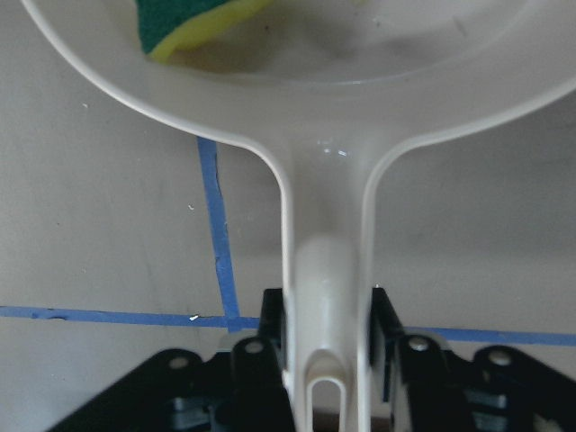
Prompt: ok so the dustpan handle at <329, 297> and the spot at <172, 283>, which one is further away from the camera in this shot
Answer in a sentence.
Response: Seen from the camera, of the dustpan handle at <329, 297> and the spot at <172, 283> the further one is the spot at <172, 283>.

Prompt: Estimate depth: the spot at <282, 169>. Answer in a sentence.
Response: In this image, the depth of the spot at <282, 169> is roughly 0.150 m.

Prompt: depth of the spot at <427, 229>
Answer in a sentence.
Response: The spot at <427, 229> sits 0.234 m from the camera.

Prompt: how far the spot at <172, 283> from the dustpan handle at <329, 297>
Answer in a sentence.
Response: The 3D distance between the spot at <172, 283> and the dustpan handle at <329, 297> comes to 0.147 m.

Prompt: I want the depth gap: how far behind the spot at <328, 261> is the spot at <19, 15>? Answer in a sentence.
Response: The depth gap between the spot at <328, 261> and the farther spot at <19, 15> is 0.043 m.

